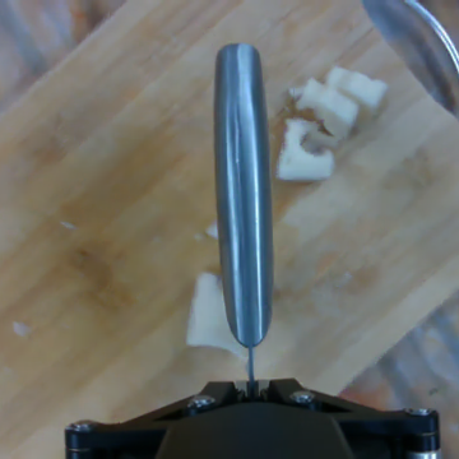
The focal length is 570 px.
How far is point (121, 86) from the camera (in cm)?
30.3
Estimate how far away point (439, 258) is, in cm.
32.4
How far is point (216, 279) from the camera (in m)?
0.32
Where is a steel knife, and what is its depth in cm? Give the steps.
Position in the image: (244, 191)
Edges: (218, 218), (271, 217)
Size in pixels = sqrt((271 - 218)^2 + (218 - 217)^2) = 53 px
Real size ≈ 1.5 cm
Distance from the camera = focal length * real size / size in pixels = 570 * 1.5 / 53 = 16.1 cm
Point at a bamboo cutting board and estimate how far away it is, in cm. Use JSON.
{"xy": [37, 256], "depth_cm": 30.8}
